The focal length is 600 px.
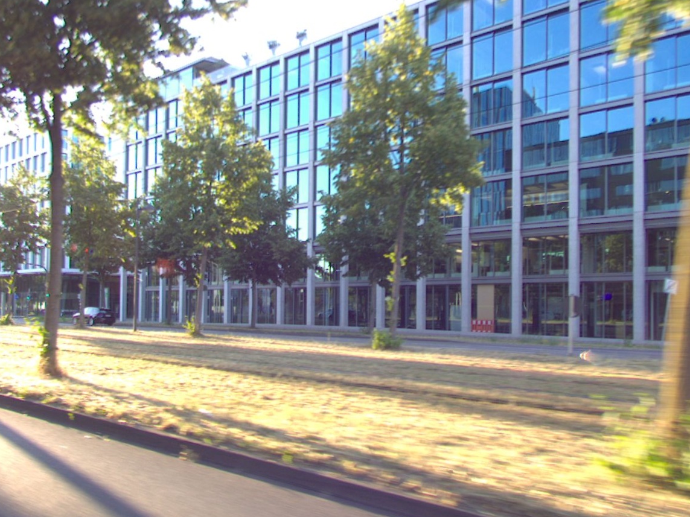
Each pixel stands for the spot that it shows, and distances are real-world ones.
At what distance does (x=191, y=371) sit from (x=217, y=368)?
62cm

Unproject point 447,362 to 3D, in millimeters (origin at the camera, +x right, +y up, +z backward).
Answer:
(2583, -2579, -15356)

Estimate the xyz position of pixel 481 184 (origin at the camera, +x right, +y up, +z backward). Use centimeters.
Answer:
(381, 199, -1726)

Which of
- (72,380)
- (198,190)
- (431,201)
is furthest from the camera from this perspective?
(198,190)

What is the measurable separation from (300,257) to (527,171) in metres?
16.3

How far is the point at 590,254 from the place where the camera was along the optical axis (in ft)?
137

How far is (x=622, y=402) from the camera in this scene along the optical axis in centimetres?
883

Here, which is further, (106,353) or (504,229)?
(504,229)

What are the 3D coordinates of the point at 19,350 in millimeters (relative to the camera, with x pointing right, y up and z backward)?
(-9469, -2584, -16982)

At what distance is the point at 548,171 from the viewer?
1592 inches

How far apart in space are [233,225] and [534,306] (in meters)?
26.2

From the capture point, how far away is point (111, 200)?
98.5ft

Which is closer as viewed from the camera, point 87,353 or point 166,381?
point 166,381

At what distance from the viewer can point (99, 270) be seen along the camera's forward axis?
53.5m

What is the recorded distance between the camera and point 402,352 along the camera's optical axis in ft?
61.6

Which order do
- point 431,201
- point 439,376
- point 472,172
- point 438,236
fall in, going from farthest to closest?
1. point 438,236
2. point 431,201
3. point 472,172
4. point 439,376

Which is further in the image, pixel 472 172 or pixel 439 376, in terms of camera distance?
pixel 472 172

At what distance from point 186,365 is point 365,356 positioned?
19.0ft

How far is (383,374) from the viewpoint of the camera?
1211cm

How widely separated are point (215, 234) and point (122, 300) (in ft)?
169

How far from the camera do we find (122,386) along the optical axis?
9386 mm

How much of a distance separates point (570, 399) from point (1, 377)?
8.94 m

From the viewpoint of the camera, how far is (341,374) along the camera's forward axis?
11.9 meters
